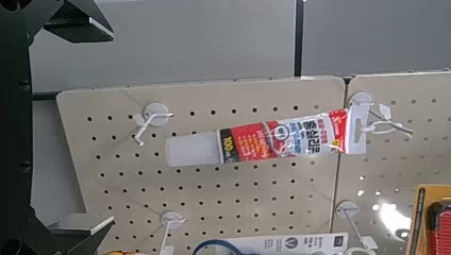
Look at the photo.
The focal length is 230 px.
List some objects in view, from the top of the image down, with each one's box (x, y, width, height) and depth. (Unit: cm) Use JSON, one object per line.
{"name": "beige pegboard", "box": [337, 72, 114, 183], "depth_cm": 36.1}
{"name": "beige pegboard", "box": [57, 76, 288, 178], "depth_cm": 35.0}
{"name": "white pegboard hook", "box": [348, 92, 66, 46], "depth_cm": 31.8}
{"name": "white pegboard hook", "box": [134, 103, 39, 44], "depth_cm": 31.2}
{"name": "silicone sealant tube", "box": [166, 105, 202, 62], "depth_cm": 22.6}
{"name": "white pegboard hook", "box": [336, 201, 42, 54], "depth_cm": 37.2}
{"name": "white pegboard hook", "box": [160, 211, 27, 44], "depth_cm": 36.7}
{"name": "blue handled scissors", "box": [194, 239, 64, 16], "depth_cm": 28.2}

